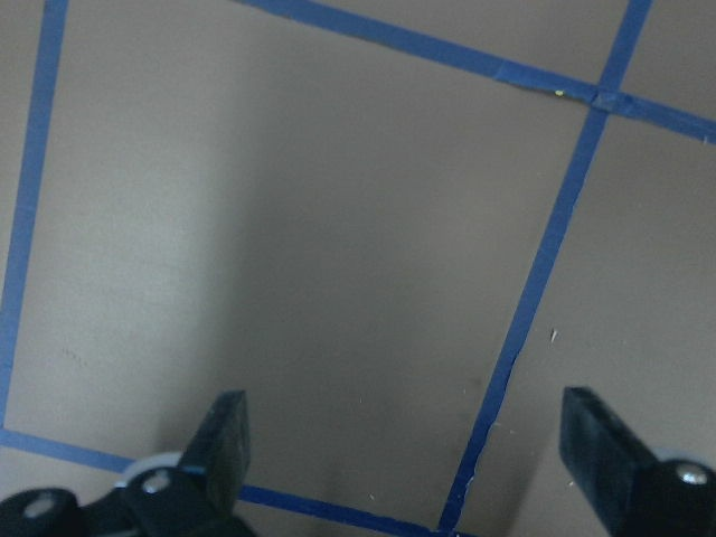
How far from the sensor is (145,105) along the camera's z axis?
0.772ft

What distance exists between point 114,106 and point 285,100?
0.253ft

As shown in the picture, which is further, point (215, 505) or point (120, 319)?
point (120, 319)

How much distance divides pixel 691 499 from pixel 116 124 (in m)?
0.25

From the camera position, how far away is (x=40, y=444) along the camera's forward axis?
26.6cm

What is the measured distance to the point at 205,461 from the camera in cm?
10.9

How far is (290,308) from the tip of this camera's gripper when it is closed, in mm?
109

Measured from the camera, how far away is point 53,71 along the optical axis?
0.23 metres

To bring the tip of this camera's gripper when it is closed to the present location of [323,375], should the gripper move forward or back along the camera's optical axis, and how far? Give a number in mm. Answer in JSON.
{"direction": "forward", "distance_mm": 103}

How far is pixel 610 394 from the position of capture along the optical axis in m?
0.27

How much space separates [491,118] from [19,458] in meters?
0.29

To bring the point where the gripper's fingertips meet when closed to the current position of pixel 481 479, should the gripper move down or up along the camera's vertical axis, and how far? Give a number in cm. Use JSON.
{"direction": "down", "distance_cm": 7.4}

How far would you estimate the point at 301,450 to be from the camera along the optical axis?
0.27 m

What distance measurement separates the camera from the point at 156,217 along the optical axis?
0.805 ft

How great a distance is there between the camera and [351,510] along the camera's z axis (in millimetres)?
278

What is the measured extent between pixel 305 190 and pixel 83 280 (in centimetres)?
11.5

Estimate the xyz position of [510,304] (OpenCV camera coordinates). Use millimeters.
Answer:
(71, 19, 258)

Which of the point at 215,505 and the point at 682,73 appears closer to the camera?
the point at 215,505

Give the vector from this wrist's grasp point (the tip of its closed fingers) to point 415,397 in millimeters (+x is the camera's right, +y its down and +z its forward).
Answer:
(13, 28, 107)

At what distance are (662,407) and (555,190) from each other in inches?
5.08

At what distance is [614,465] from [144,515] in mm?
93

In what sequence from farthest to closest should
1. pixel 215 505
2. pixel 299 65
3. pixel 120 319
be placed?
pixel 120 319
pixel 299 65
pixel 215 505

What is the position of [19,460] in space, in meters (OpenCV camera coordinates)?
(-0.179, 0.099, 0.267)

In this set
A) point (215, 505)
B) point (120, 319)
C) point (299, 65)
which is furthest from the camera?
point (120, 319)

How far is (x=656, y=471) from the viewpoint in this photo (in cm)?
10.1

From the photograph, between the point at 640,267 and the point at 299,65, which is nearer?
the point at 299,65

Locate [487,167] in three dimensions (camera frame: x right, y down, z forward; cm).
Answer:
(5.6, -4.7, 24.4)
